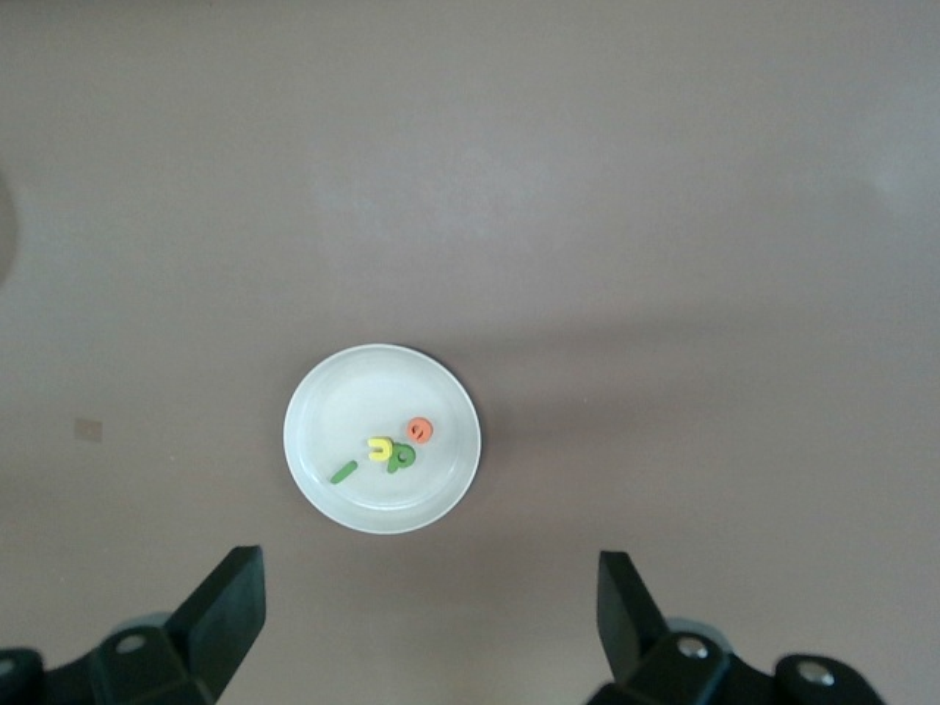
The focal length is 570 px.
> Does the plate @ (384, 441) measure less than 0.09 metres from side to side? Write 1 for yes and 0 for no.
0
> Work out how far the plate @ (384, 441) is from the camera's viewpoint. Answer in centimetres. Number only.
58.0
